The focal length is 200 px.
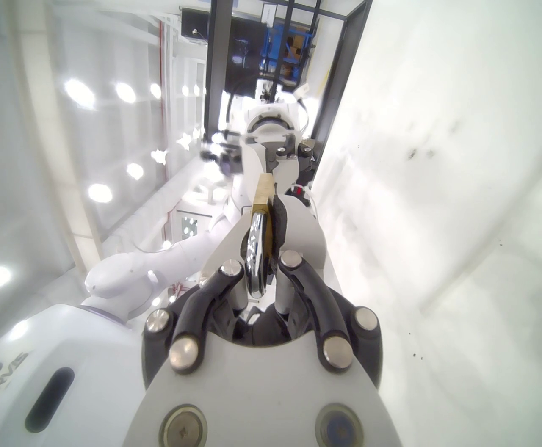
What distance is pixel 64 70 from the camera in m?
2.497

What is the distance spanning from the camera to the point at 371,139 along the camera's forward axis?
11.61 inches

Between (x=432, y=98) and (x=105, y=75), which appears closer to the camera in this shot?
(x=432, y=98)

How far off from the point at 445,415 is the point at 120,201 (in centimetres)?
498.4

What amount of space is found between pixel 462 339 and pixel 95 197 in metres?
4.629

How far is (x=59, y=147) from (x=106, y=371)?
3810 millimetres

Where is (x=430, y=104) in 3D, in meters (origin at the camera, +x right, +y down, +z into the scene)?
(0.158, -0.108, 0.192)

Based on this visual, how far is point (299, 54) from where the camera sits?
298.0 centimetres

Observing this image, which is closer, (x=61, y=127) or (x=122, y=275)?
(x=122, y=275)

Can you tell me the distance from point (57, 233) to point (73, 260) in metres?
0.712

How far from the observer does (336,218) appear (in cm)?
37.1

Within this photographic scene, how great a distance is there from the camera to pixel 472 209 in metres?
0.140

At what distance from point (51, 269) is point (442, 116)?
5173mm

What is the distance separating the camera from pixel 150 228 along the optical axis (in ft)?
14.908

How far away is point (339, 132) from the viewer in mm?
429

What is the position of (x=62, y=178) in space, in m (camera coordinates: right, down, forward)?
(-3.109, -0.527, 2.855)

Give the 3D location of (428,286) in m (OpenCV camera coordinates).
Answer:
(0.134, 0.061, 0.166)

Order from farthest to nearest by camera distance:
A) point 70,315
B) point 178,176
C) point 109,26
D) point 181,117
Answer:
point 178,176, point 181,117, point 109,26, point 70,315

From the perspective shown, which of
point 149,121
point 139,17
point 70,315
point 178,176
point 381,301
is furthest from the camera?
point 178,176

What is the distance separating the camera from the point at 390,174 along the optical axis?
0.787ft

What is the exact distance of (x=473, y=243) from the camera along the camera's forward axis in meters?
0.135

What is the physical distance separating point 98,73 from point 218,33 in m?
3.508
